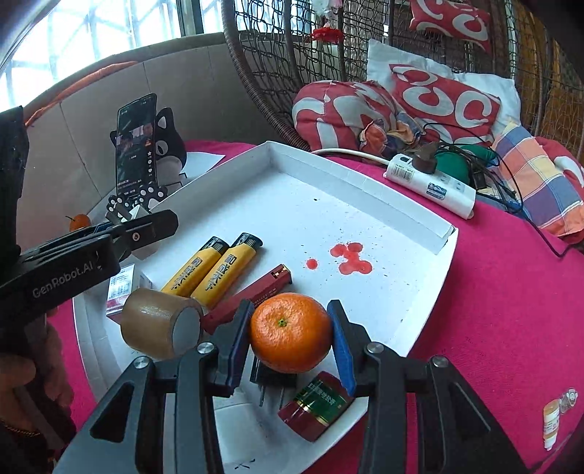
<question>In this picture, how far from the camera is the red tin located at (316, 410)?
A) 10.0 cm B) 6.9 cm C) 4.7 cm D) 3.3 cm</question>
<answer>A)</answer>
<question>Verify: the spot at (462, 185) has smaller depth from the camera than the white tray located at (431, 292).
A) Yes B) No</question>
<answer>B)</answer>
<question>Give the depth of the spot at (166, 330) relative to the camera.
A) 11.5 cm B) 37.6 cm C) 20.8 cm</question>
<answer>A)</answer>
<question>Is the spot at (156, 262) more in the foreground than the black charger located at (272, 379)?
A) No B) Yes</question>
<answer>A)</answer>
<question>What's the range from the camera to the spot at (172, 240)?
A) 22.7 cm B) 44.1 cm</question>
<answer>A)</answer>
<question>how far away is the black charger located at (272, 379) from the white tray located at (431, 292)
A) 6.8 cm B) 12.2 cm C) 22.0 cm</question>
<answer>B)</answer>
